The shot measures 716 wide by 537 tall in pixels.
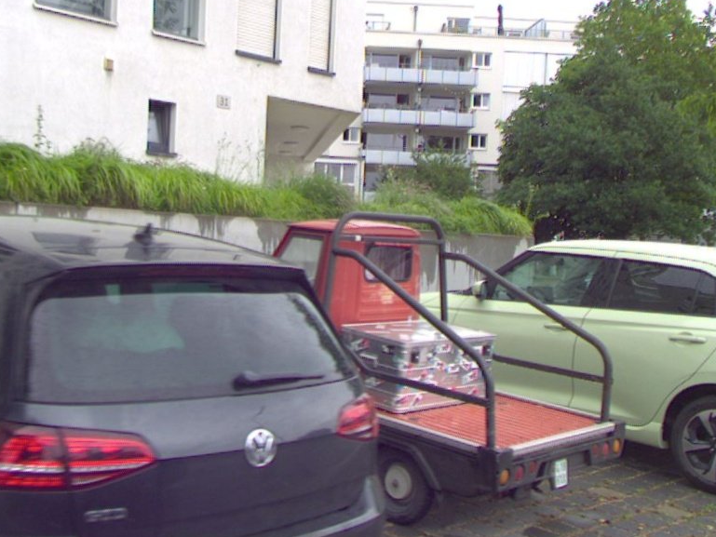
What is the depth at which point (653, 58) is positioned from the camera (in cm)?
4868

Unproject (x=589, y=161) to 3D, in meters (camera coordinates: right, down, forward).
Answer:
(10.31, -4.66, 43.68)

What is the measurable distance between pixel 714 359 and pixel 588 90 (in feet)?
143

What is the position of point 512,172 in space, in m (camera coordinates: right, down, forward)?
(8.43, -5.15, 53.35)

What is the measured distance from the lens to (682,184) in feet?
143

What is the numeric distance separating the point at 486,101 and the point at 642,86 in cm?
2259

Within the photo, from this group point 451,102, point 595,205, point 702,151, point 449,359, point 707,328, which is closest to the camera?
point 449,359

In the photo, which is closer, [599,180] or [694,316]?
[694,316]

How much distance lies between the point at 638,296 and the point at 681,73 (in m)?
44.9

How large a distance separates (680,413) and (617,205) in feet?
130

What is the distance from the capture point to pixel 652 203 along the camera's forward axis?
42.8 meters

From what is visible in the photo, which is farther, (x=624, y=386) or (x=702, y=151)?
(x=702, y=151)

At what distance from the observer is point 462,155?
202 ft

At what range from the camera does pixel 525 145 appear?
48.4 meters

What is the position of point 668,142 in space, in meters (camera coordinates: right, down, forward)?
(13.50, -5.32, 43.04)

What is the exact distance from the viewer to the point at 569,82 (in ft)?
166

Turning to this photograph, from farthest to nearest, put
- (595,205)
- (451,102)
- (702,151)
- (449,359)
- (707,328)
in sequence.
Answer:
(451,102)
(595,205)
(702,151)
(707,328)
(449,359)

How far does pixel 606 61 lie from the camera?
49.0 metres

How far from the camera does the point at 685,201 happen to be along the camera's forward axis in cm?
5212

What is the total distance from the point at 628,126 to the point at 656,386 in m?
40.1

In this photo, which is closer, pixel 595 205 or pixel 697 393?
pixel 697 393

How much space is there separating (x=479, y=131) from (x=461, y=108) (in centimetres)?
250

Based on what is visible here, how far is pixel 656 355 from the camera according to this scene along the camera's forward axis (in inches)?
251
